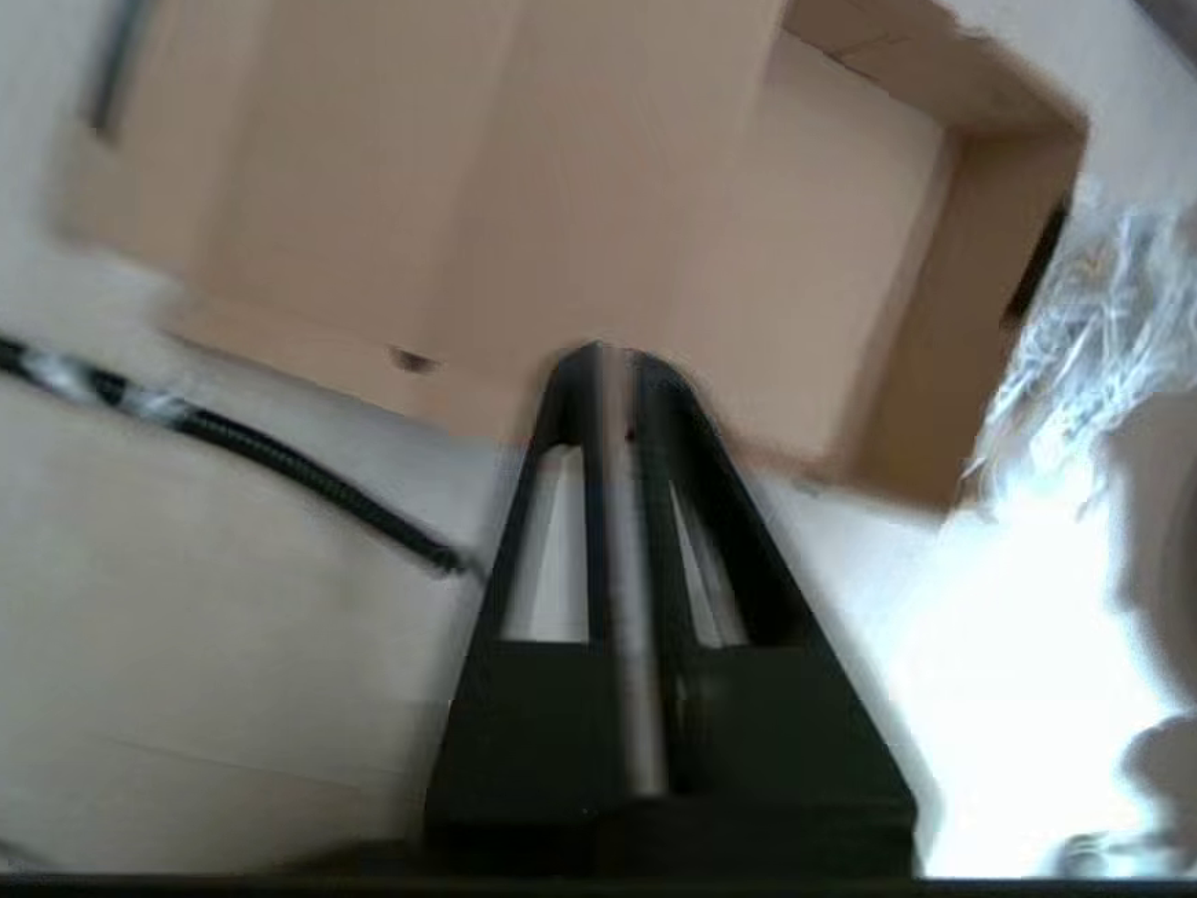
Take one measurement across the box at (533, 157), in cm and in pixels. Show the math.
True size ~ 69.7 cm
Endpoints: (125, 92), (1053, 241)
Size in pixels = sqrt((1053 - 125)**2 + (241 - 92)**2) = 940 px
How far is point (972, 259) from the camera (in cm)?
75.9
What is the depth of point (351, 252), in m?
0.61
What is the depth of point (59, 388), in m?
0.57
